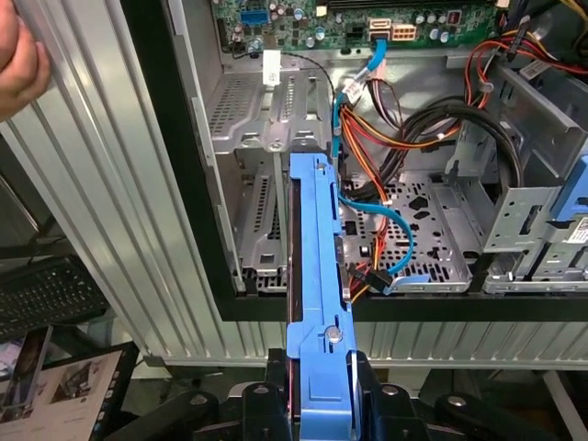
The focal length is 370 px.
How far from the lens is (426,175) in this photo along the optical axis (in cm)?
42.4

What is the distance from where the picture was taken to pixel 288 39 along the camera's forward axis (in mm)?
319

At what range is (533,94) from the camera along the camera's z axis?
25.9 cm

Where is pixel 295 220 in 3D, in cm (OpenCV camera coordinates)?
(0.1, -0.3, 16.9)

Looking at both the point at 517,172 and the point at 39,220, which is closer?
the point at 517,172

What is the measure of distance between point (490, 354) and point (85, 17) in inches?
31.55

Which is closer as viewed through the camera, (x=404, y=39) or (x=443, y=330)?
(x=404, y=39)

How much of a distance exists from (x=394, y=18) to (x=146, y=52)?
0.708ft

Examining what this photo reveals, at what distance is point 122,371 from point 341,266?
0.705 m

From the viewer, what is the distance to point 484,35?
30.8 centimetres

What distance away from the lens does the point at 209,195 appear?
244mm

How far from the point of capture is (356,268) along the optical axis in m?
0.292

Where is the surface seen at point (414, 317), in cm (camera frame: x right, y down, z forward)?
(10.8, 7.9, 32.0)

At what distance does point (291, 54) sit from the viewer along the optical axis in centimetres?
32.8

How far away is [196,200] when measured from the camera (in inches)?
9.65

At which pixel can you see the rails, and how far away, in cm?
(317, 276), 14.8 cm

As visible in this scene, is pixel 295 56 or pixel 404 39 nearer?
pixel 404 39

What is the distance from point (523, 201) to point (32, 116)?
0.483m
